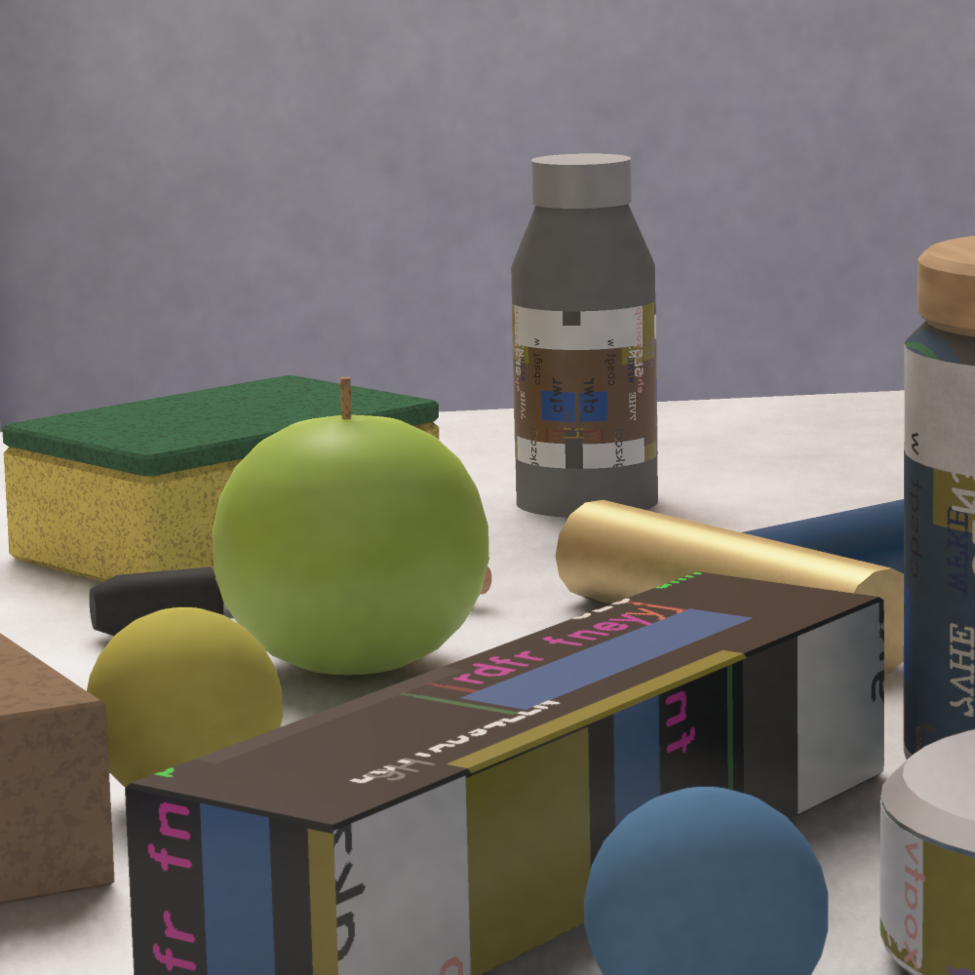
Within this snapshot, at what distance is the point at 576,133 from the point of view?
2205mm

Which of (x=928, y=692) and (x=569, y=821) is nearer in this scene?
(x=569, y=821)

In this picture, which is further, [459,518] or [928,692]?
[459,518]

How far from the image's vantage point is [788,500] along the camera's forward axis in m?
1.008

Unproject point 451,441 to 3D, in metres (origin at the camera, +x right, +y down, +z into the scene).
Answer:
(-0.012, -0.016, 1.113)

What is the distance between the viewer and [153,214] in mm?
2181

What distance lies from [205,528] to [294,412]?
5.7cm

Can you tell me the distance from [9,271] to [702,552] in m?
1.395

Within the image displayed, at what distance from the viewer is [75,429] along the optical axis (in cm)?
93.7

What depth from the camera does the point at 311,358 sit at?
2.214m

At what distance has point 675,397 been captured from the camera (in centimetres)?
225.0

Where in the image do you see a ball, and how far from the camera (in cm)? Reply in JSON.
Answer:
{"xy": [182, 690], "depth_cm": 69.5}

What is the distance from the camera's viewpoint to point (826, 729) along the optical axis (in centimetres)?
70.5

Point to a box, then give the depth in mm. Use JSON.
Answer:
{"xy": [498, 783], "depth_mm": 607}

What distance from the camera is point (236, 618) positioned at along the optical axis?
0.814 metres

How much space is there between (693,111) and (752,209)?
0.078 m

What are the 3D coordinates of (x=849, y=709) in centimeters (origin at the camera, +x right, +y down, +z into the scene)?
(7.8, 4.8, 71.2)

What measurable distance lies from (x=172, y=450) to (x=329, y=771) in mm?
315

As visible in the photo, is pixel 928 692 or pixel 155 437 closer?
pixel 928 692
